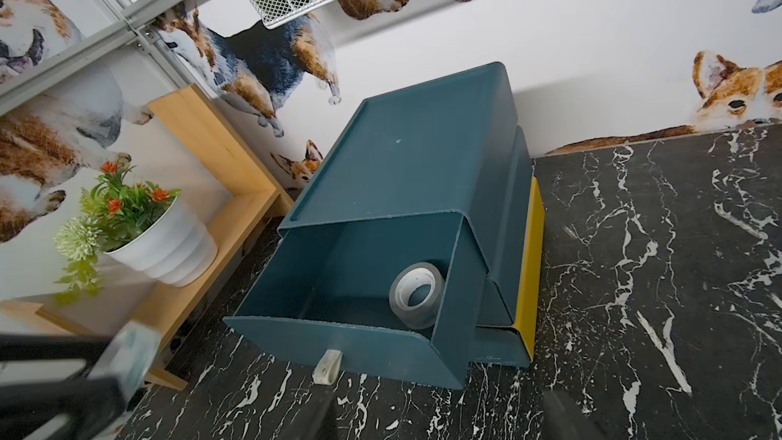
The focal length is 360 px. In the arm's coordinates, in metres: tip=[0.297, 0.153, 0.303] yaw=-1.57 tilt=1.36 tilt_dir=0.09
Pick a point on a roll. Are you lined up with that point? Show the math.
Roll: pixel (418, 287)
Going straight down, the gripper lands: below the picture
Error right in the picture: about -0.083 m
Error up in the picture: about 0.162 m
Picture right, in the arm's axes = (cos(yaw), sin(yaw)) = (cos(-1.57), sin(-1.57)) = (0.001, -1.000)
Picture up, in the arm's axes = (-sin(yaw), cos(yaw)) = (1.000, 0.001)
Move = error right * picture right + error up * picture up = -0.083 * (0.001, -1.000) + 0.162 * (1.000, 0.001) = (0.162, 0.083) m
Target = tip + move = (0.297, 0.153) + (0.162, 0.083) = (0.459, 0.236) m
Length of the move = sqrt(0.162^2 + 0.083^2) = 0.182 m
Lined up (within 0.02 m)? 0.182 >= 0.02, so no
